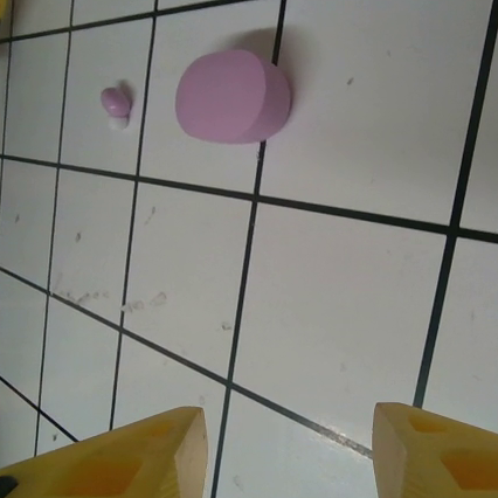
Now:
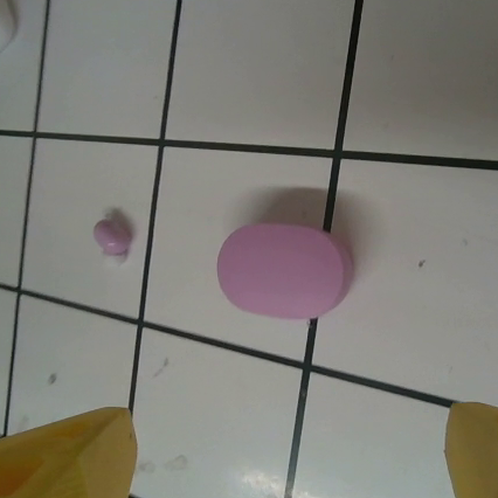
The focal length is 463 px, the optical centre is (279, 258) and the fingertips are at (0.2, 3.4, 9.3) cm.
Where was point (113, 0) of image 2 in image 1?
out of view
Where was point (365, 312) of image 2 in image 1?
[302, 139]
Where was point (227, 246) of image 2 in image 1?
[184, 78]
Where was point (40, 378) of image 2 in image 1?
[71, 238]
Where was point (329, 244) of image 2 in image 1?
[257, 62]
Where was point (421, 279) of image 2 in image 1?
[350, 97]
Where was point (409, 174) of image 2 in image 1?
out of view
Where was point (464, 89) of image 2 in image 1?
out of view
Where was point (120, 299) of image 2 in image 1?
[123, 160]
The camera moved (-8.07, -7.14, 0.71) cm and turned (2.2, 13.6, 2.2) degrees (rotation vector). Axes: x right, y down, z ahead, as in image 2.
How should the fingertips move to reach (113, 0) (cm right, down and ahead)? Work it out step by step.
Same point in image 1: out of view, so can't triangulate
Depth by eye ≈ 26.3 cm
Right of the camera ≈ -9.5 cm
Down from the camera ≈ -14.8 cm
Offset = (right, down, depth) - fingertips = (-9.5, -14.8, 26.3) - (0.2, 3.4, 9.3) = (-9.7, -18.2, 17.0) cm
Between the fingers? no
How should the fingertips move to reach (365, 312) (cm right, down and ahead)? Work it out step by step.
Same point in image 1: (302, 139)
Lens distortion: small
Corrected for the turn = (302, 139) rotated by (-2.2, -13.6, -2.2) degrees = (187, 157)
Parallax in x = 187 - 365 = -178 px
Pixels from centre = 187 - 279 = -92 px
Depth = (focal length · move right - pixels from centre · move ahead) / parallax = (463 · (-8.07) - (-92) · 0.71) / (-178) = (-3736.41 - (-65.32)) / (-178) = -3671.09 / (-178) = 20.6 cm
Right of the camera = (x - centre x) · depth / focal length = (365 - 279) · 20.6 / 463 = 3.8 cm
Down from the camera = (y - centre y) · depth / focal length = (312 - 258) · 20.6 / 463 = 2.4 cm
Offset = (right, down, depth) - fingertips = (3.8, 2.4, 20.6) - (0.2, 3.4, 9.3) = (3.6, -1.0, 11.3) cm
Between the fingers? no
